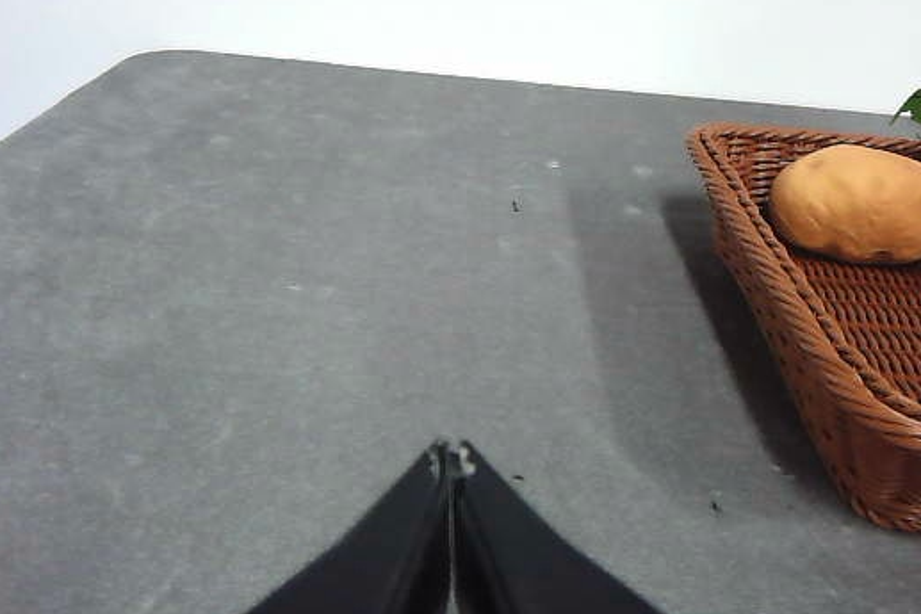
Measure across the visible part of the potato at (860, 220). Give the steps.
Physical span ≈ 6.0 cm
Edges: (853, 260), (875, 150)
Apparent span = √((875 − 853)² + (260 − 150)²) = 112 px
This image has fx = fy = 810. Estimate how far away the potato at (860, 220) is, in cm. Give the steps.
Distance from the camera = focal length × physical span ÷ apparent span = 810 × 6.0 ÷ 112 = 43.4 cm
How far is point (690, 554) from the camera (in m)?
0.277
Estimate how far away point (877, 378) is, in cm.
26.0
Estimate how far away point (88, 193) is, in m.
0.470
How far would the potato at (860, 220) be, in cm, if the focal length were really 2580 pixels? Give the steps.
Distance from the camera = focal length × physical span ÷ apparent span = 2580 × 6.0 ÷ 112 = 138.2 cm
